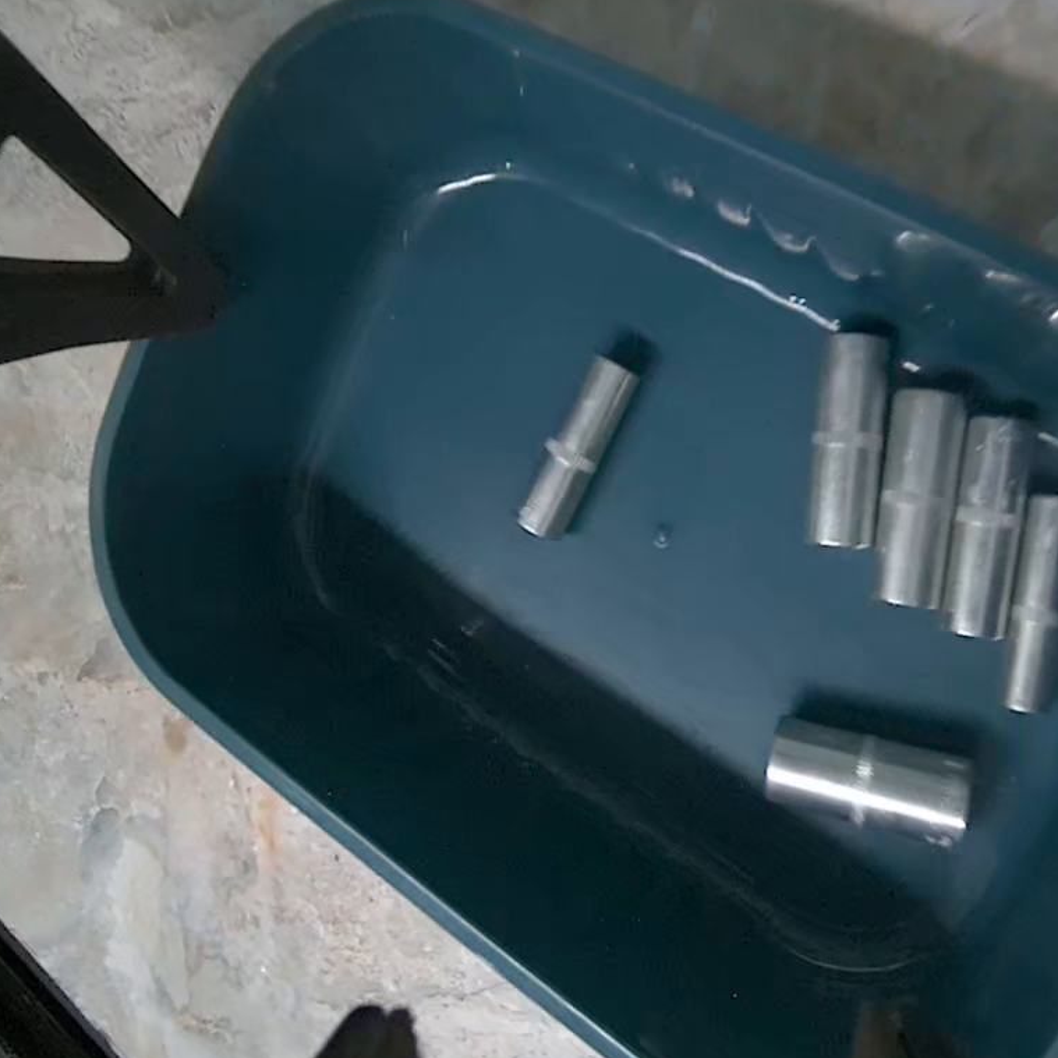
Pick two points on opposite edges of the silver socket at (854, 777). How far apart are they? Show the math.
Actual size ≈ 4.7 cm
Edges: (770, 759), (970, 804)
Size in pixels = √((970 - 770)² + (804 - 759)²) = 205 px
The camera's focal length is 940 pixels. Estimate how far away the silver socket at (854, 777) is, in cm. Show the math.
Distance from the camera = focal length · actual size / size in pixels = 940 · 4.7 / 205 = 21.6 cm
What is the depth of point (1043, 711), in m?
0.215
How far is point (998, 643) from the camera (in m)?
0.220
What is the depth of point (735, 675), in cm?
24.0
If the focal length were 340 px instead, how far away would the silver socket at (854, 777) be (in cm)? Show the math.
Distance from the camera = focal length · actual size / size in pixels = 340 · 4.7 / 205 = 7.8 cm
